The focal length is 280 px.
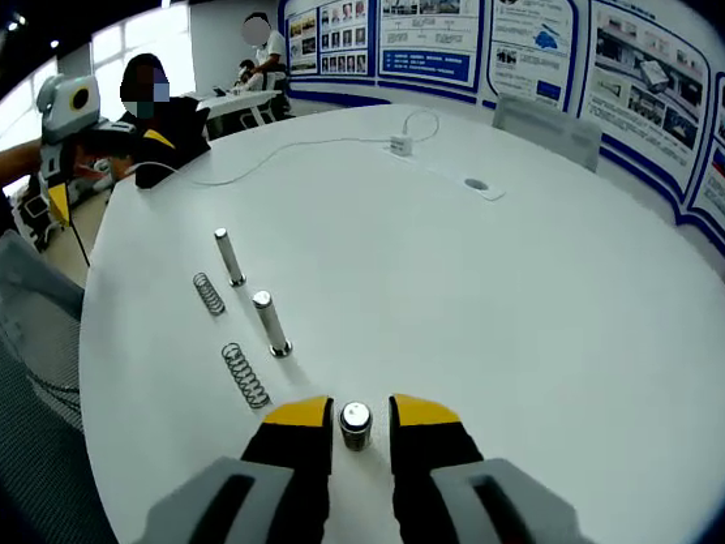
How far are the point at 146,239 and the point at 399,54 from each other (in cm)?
276.7

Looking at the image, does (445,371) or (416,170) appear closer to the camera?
(445,371)

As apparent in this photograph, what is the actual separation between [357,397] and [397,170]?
378 millimetres

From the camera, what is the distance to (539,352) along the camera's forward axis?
189 millimetres

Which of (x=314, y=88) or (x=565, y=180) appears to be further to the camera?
(x=314, y=88)

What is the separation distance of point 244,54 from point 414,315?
16.102 ft

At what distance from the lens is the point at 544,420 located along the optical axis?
0.478ft

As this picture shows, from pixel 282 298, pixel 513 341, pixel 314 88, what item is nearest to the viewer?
pixel 513 341

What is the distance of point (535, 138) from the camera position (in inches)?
29.46

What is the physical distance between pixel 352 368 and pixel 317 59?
407.1 centimetres

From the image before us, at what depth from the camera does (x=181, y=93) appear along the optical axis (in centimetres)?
285.0

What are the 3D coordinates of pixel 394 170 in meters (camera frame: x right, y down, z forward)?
(0.054, -0.172, 0.442)

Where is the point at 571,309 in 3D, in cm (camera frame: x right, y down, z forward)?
(21.4, 4.0, 22.0)

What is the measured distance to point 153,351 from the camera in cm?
18.2

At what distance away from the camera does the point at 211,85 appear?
3086mm

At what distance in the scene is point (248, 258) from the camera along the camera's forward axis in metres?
0.273

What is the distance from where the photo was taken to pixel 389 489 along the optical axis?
12.3 centimetres

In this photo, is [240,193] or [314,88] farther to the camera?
[314,88]

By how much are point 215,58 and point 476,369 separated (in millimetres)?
4893

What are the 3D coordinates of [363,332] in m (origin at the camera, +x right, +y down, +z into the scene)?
(0.000, 0.047, 0.210)

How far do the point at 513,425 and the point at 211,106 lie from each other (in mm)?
2378

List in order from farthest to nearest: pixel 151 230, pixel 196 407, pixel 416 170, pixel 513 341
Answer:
1. pixel 416 170
2. pixel 151 230
3. pixel 513 341
4. pixel 196 407

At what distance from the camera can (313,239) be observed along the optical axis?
0.971 feet
